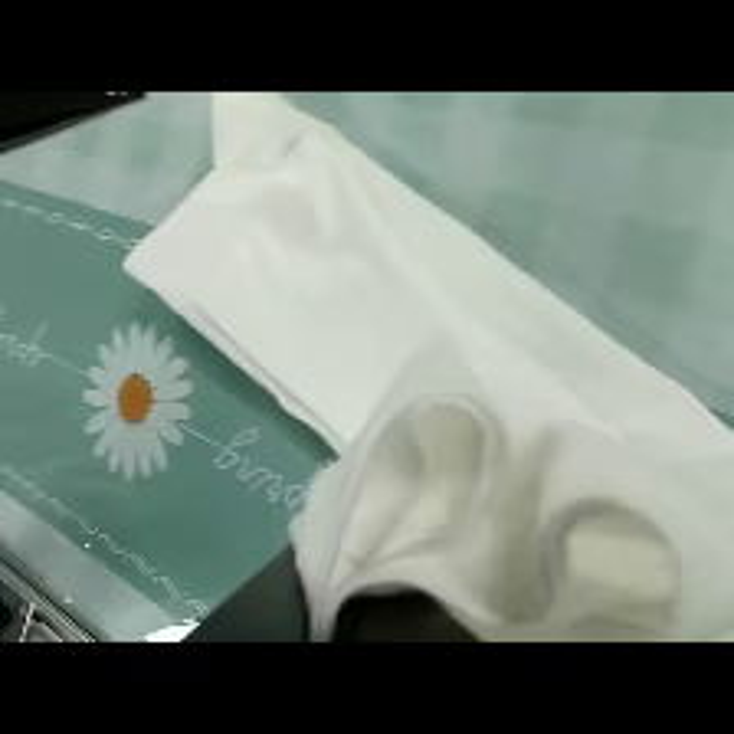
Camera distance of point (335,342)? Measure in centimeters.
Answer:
Seen from the camera, point (335,342) lies at a depth of 46.5 cm.
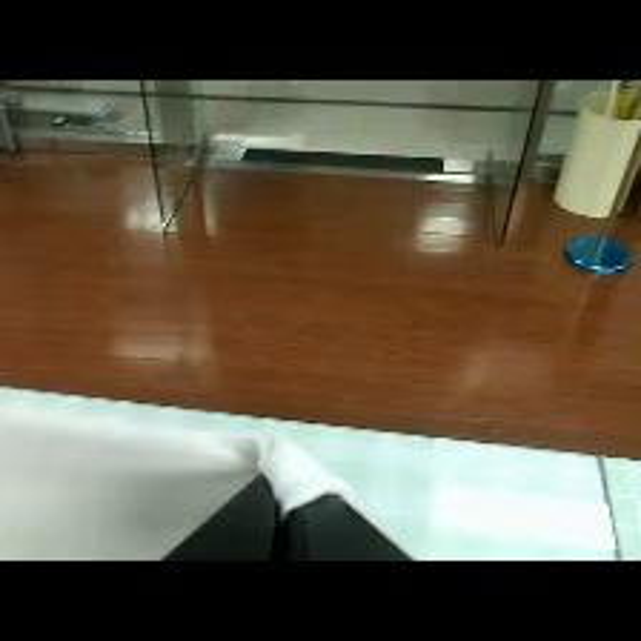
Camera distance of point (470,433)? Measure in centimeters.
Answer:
Seen from the camera, point (470,433) lies at a depth of 69.4 cm.
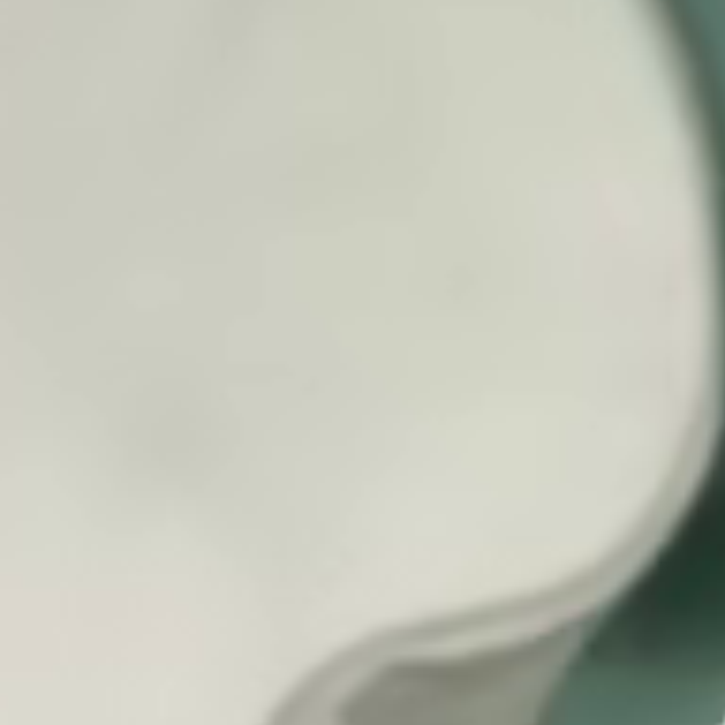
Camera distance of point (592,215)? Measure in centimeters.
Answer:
Seen from the camera, point (592,215) lies at a depth of 14.8 cm.
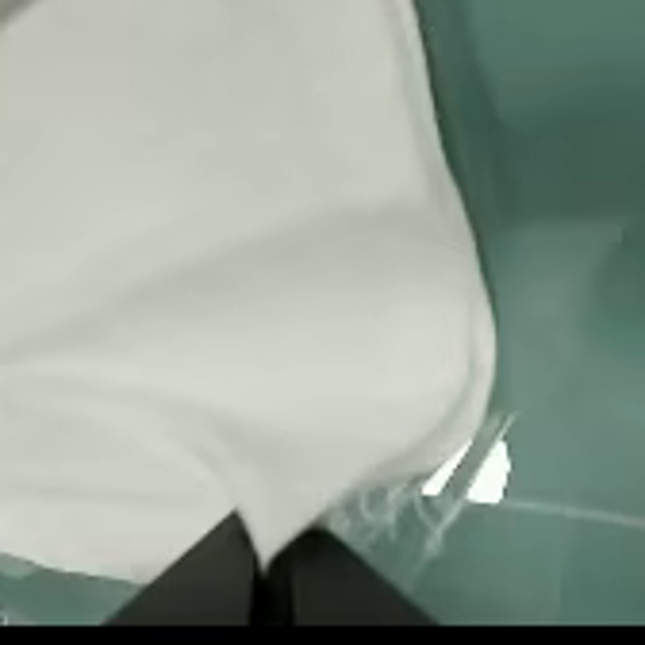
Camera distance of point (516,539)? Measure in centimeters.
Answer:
Seen from the camera, point (516,539) lies at a depth of 20.7 cm.
